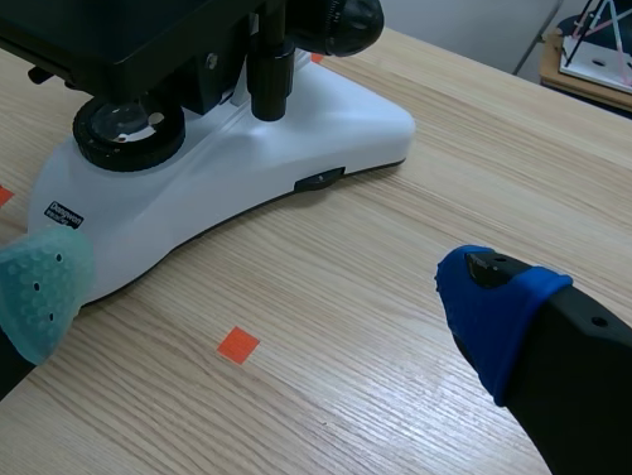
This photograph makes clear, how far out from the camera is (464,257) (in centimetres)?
11.1

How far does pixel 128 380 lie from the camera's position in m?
0.28

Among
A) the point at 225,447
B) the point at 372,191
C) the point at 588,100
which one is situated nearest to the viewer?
the point at 225,447

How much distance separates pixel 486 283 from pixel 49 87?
1.459 ft

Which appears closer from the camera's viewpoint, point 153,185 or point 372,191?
point 153,185

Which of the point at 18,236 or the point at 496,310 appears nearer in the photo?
the point at 496,310

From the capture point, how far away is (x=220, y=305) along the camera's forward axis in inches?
12.62

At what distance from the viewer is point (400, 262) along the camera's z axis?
1.169 feet

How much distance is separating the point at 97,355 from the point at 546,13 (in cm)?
145.3

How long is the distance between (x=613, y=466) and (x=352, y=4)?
0.819ft

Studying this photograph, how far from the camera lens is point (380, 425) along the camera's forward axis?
0.936 ft

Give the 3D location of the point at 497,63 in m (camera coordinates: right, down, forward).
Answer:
(0.527, -0.504, 1.454)

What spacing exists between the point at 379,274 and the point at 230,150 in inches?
5.20

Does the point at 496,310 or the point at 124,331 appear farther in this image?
the point at 124,331

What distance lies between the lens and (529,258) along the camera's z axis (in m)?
0.37

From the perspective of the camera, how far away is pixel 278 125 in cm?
34.1

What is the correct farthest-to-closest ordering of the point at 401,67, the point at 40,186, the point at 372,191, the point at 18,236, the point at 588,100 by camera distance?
the point at 588,100, the point at 401,67, the point at 372,191, the point at 18,236, the point at 40,186

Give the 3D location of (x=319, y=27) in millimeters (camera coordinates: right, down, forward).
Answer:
(2, -113, 269)

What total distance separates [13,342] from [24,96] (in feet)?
1.31

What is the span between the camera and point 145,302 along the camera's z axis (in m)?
0.32

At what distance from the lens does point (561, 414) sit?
0.09 metres

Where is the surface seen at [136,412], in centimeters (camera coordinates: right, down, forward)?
(-10.2, 9.9, 27.4)

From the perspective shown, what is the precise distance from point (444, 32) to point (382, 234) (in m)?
1.23
